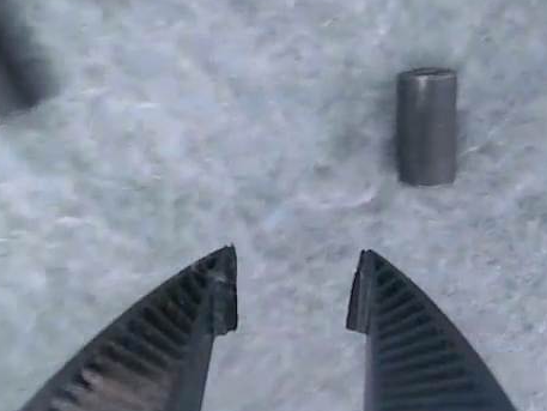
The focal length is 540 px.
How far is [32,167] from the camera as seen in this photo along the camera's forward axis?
179 millimetres

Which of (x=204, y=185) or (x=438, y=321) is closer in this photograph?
(x=438, y=321)

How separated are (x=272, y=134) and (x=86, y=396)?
0.365 ft

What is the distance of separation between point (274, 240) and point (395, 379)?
0.338 ft

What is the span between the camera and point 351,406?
0.21 metres

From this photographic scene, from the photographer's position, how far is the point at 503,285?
0.20 metres

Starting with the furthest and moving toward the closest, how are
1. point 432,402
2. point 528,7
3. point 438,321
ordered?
point 528,7 > point 438,321 > point 432,402

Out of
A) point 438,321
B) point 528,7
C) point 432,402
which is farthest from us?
point 528,7

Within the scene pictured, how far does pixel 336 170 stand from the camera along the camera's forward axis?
18.4 cm

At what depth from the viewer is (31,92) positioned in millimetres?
171

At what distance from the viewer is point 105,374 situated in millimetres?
91

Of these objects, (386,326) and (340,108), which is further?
(340,108)

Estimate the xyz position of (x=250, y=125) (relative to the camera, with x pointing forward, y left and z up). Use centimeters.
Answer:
(17.8, 0.8, 2.7)

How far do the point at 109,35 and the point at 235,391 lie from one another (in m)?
0.13

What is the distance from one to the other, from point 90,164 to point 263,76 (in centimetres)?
6.4

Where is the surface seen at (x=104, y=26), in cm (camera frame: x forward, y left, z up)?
(16.7, 5.2, 5.5)

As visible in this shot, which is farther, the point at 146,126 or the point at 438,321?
the point at 146,126

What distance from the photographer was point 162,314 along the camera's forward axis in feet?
0.35

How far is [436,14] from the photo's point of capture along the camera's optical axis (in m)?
0.17

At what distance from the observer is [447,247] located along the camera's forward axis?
195 millimetres

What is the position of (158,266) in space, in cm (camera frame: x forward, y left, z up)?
(19.2, 4.0, -2.1)
